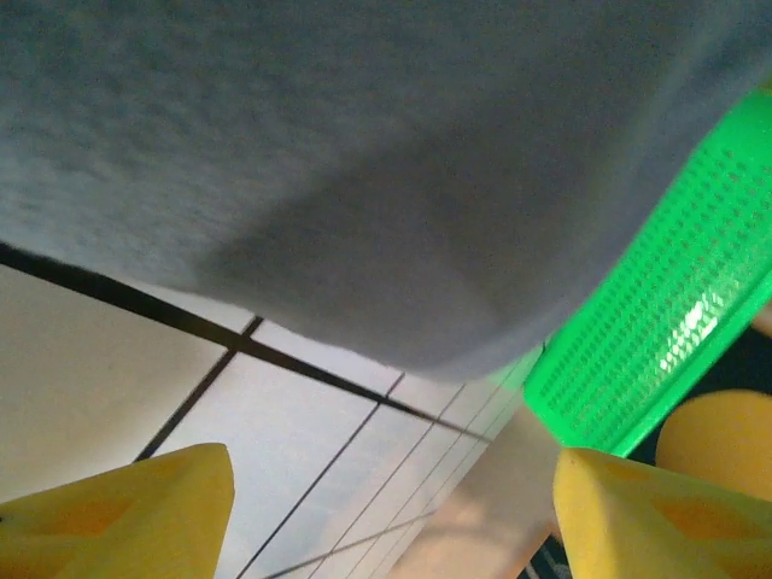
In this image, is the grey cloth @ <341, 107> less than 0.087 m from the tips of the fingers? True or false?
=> true
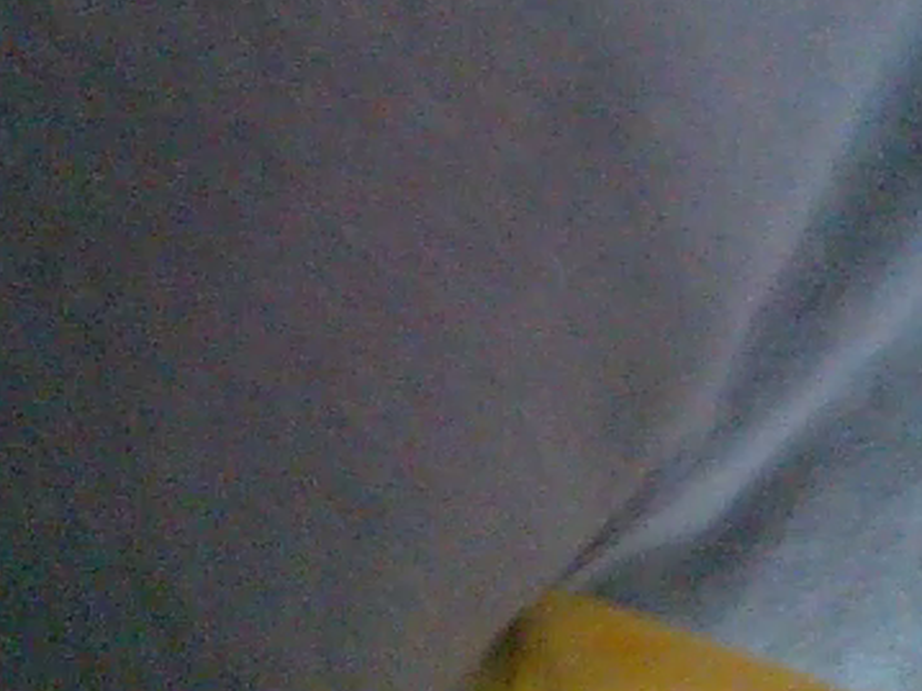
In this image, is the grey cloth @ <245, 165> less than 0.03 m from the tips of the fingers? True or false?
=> false
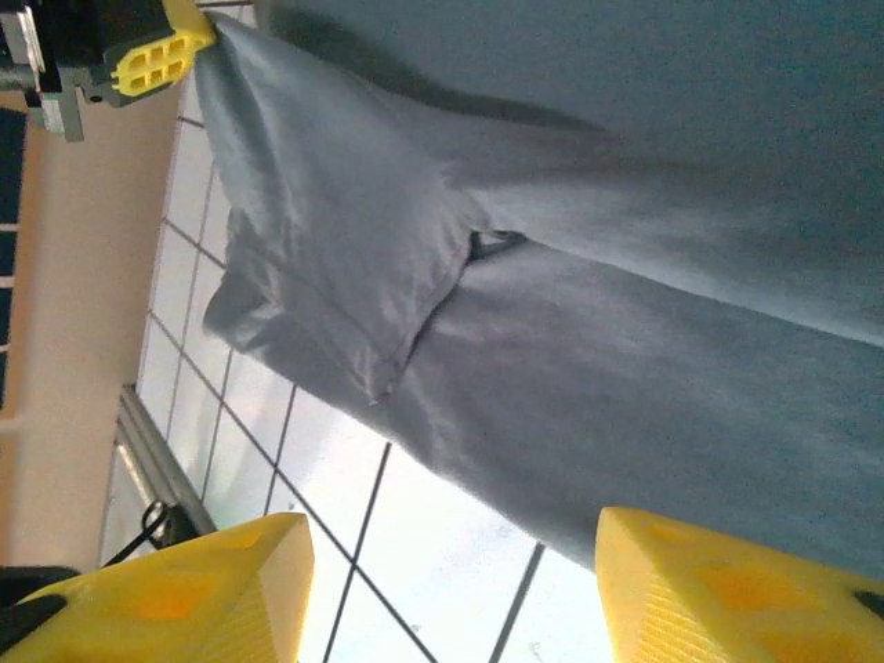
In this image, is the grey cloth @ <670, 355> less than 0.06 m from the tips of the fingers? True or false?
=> false
